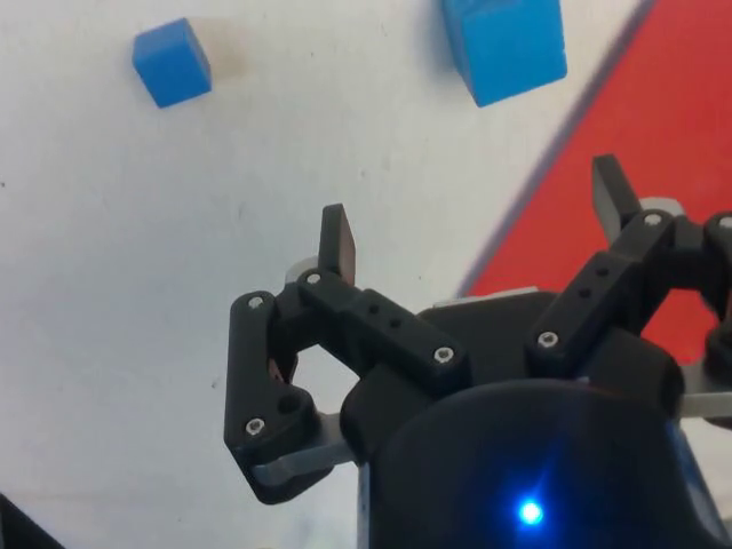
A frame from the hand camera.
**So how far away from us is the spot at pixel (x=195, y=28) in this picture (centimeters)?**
approximately 36.8 centimetres

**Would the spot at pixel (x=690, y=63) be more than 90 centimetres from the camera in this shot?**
no

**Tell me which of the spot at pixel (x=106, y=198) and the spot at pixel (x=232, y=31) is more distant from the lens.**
the spot at pixel (x=106, y=198)

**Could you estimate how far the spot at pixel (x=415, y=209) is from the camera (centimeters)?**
approximately 47.1 centimetres

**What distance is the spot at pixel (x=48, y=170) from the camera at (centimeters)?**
approximately 41.3 centimetres

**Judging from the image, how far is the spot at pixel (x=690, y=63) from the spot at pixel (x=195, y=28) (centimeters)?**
approximately 28.8 centimetres

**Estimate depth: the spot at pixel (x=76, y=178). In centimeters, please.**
approximately 41.9 centimetres

